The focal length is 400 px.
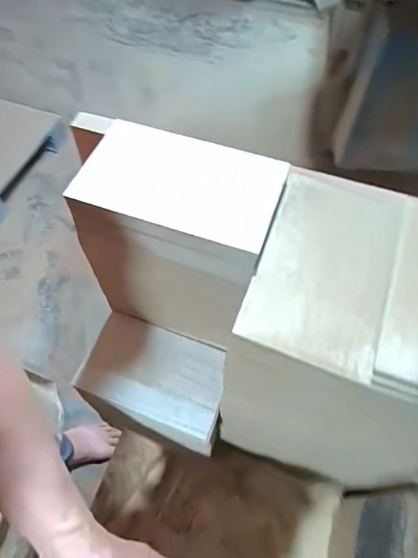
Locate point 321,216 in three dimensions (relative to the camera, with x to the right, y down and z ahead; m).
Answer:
(0.092, -0.051, 0.330)

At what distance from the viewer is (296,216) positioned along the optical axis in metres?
0.33

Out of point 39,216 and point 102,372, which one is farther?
point 39,216

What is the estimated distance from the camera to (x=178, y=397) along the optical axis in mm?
442

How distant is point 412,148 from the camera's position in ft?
3.86

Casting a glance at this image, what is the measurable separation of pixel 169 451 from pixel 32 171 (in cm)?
151.3

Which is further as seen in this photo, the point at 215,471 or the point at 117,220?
the point at 215,471

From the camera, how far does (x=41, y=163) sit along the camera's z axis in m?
1.79

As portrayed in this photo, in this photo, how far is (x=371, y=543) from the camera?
1.436 feet

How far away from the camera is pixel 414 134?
3.820 ft

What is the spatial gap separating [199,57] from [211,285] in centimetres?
262.0

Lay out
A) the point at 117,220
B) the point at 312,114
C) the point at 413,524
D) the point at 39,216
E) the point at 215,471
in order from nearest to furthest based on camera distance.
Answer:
the point at 117,220 < the point at 413,524 < the point at 215,471 < the point at 39,216 < the point at 312,114

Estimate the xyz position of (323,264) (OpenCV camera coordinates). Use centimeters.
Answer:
(8.7, -1.1, 30.7)

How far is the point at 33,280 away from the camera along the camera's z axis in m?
1.51

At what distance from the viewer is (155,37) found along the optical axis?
2400 mm

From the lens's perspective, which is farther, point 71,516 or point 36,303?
point 36,303

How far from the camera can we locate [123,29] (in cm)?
236.6

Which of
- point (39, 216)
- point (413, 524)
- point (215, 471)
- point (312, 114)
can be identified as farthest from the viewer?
point (312, 114)

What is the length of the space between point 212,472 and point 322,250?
0.44 meters

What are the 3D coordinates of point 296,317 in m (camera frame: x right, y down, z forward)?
(0.061, 0.027, 0.285)

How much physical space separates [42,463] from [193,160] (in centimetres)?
28.2

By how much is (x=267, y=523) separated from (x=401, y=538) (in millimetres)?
246

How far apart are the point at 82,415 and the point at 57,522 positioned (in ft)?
3.25
